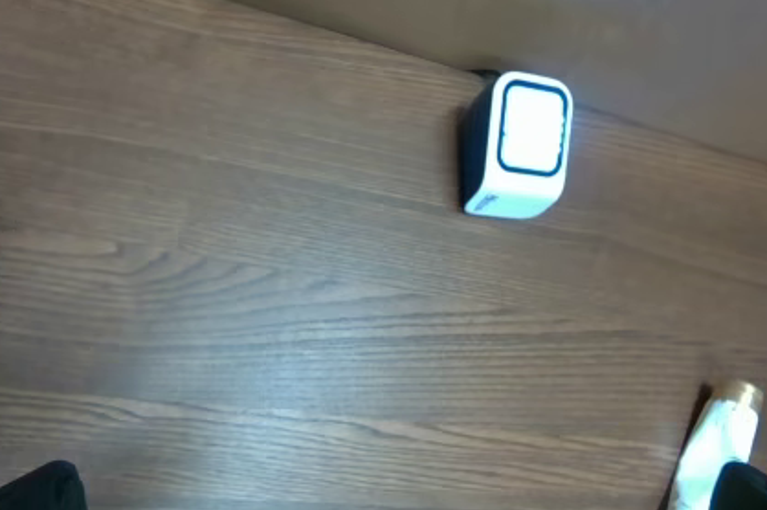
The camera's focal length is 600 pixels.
Would moving the white barcode scanner leftward in the camera view bring it horizontally closer to the tube? no
To shove the white barcode scanner toward the middle of the image, which side of it do you press on, left or right? right
Suppose the image is mirrored top-to-bottom; is the white barcode scanner then positioned lower in it than the tube? yes
Between saying the tube is on the photo's right and saying it is on the photo's left, which is accurate, the second or the first? the first
